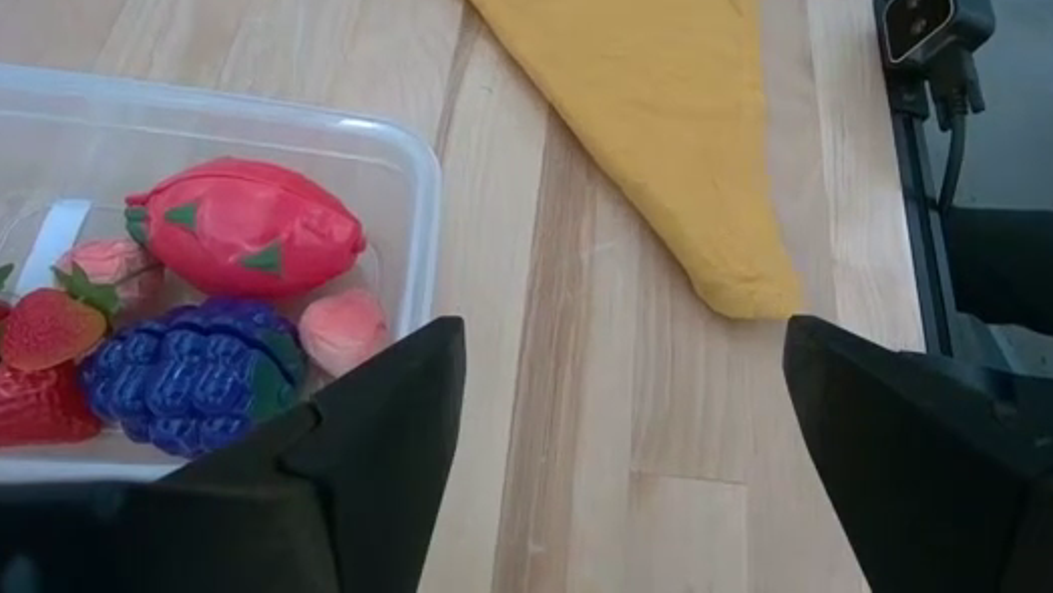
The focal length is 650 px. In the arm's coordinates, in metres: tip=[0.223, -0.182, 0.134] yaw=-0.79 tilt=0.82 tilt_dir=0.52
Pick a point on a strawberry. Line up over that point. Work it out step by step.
Strawberry: at (29, 405)
Going straight down, the gripper lands at: (499, 449)
Offset right in the picture ≈ -0.139 m
Offset up in the picture ≈ 0.006 m
Picture right, in the arm's axes = (cos(yaw), sin(yaw)) = (cos(-0.79), sin(-0.79)) = (0.704, -0.710)
Picture up, in the arm's axes = (-sin(yaw), cos(yaw)) = (0.710, 0.704)
Move = offset right × picture right + offset up × picture up = -0.139 × (0.704, -0.710) + 0.006 × (0.710, 0.704) = (-0.094, 0.103) m
Goal = tip + move = (0.223, -0.182) + (-0.094, 0.103) = (0.129, -0.079) m
Distance to move = √((-0.094)² + 0.103²) = 0.139 m
Lined up to begin with (within 0.02 m)? 0.139 ≥ 0.02, so no
